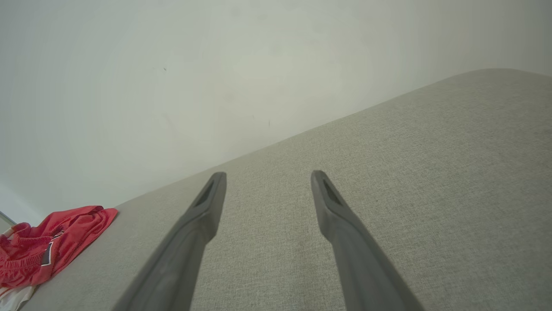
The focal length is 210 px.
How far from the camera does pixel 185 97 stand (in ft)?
1.97

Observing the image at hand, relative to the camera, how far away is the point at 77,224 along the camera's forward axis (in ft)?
1.46

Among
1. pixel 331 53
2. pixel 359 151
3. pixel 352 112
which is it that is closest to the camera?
pixel 359 151

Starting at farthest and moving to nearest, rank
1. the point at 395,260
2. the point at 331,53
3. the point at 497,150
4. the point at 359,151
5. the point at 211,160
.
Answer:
the point at 211,160
the point at 331,53
the point at 359,151
the point at 497,150
the point at 395,260

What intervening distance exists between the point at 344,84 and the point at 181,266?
1.943 feet

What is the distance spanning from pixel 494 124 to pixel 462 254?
0.19 meters

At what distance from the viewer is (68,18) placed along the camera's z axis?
1.669 feet

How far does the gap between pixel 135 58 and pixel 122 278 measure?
54.8cm

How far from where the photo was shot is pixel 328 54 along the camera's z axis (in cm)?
52.4

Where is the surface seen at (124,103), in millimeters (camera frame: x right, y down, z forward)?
(-457, -202, 620)

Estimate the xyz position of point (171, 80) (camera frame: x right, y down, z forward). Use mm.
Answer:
(-293, -251, 579)

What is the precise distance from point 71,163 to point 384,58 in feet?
3.51

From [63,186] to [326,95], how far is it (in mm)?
1044

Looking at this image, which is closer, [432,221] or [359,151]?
[432,221]

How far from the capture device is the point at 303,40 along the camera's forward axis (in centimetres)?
51.3

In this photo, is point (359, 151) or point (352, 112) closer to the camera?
point (359, 151)

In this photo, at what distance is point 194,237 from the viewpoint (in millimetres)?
77

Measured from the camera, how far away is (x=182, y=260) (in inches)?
2.68

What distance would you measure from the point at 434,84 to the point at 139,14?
0.69 m

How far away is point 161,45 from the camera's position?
53.5cm

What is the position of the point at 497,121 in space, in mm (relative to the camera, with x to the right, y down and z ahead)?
(263, -60, 243)

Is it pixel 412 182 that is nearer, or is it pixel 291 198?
pixel 412 182

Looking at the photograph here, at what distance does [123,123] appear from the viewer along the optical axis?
0.65m
